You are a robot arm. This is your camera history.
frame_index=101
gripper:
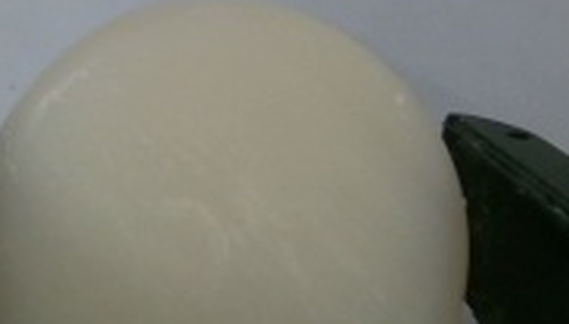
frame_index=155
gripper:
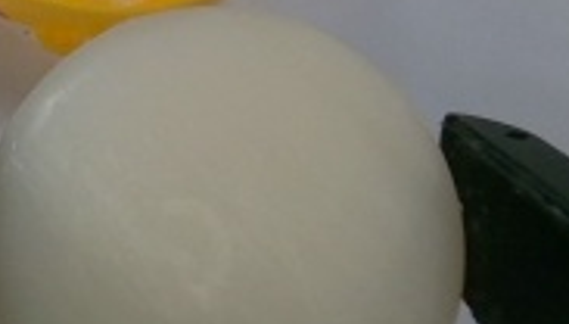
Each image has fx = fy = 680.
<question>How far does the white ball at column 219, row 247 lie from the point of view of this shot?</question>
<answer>About 7.3 centimeters from the camera.</answer>
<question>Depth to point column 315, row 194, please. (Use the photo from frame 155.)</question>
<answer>Estimated at 7.8 centimeters.</answer>
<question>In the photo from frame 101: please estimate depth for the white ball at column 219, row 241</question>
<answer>Estimated at 7.3 centimeters.</answer>
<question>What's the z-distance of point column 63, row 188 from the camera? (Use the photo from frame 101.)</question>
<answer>The camera is 7.2 centimeters from point column 63, row 188.</answer>
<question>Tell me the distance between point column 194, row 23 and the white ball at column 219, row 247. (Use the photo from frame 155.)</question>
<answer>I get 2.9 centimeters.</answer>
